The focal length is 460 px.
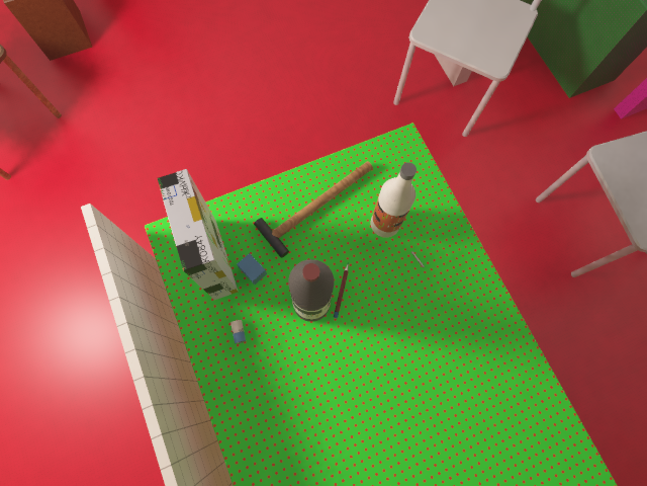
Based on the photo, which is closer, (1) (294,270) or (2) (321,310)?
(1) (294,270)

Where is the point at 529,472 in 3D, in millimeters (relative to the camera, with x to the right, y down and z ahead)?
(449, 499, 1009)

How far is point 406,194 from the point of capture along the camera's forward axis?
0.959m

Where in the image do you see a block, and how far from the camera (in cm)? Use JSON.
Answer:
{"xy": [252, 268], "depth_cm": 109.2}

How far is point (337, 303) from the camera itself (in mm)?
1103

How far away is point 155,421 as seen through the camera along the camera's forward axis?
86.3cm

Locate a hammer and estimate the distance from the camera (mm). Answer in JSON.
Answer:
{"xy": [307, 211], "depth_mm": 1156}

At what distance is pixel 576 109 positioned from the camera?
7.763 ft

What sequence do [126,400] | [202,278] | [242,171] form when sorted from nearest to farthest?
[202,278], [126,400], [242,171]

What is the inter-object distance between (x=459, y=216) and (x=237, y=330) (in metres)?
0.623

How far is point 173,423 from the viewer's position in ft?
3.109

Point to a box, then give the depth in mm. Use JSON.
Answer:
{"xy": [196, 235], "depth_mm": 857}

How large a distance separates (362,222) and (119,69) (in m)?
1.860

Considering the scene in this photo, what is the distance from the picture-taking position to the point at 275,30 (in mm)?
2474

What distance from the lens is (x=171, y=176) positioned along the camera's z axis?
892mm

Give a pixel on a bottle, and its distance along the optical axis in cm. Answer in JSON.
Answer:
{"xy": [394, 203], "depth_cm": 97.6}

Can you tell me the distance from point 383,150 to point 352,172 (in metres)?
0.118

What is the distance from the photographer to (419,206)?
3.917 feet

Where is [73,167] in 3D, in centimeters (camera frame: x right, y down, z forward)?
(-119.3, -35.9, 220.5)

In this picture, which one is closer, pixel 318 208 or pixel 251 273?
pixel 251 273

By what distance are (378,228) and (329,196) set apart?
0.151m
